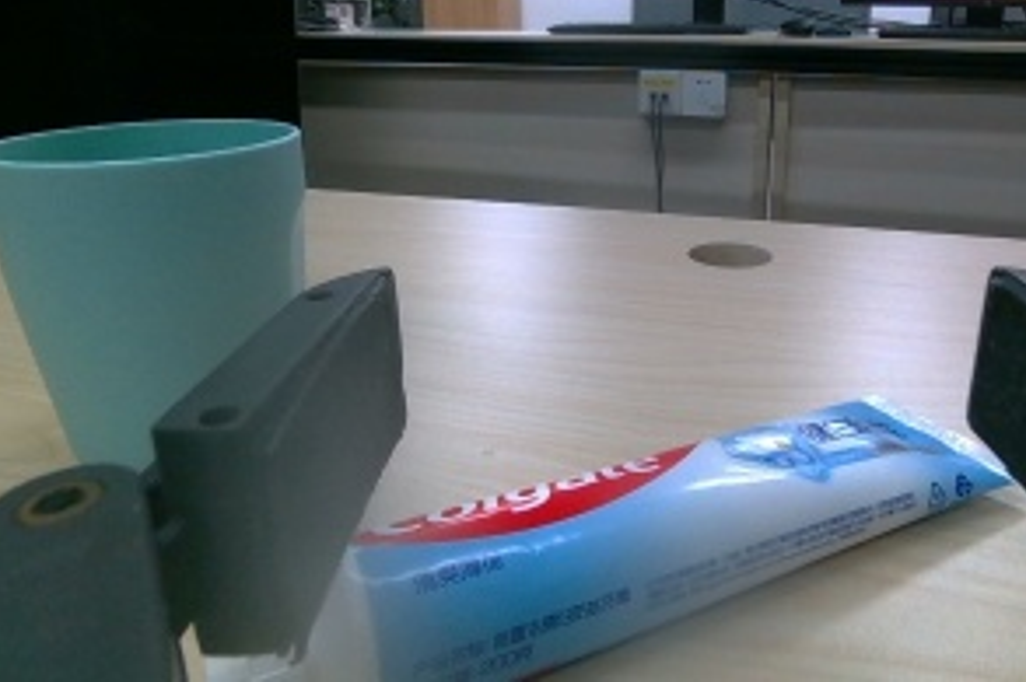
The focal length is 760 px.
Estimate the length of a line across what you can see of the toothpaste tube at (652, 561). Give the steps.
Physical span ≈ 3.6 cm
Edge pixels: (627, 463), (668, 618)
Span in the image = √((668 − 627)² + (618 − 463)²) = 160 px
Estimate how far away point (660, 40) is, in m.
1.224
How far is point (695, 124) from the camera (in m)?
1.487
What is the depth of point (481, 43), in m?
1.341
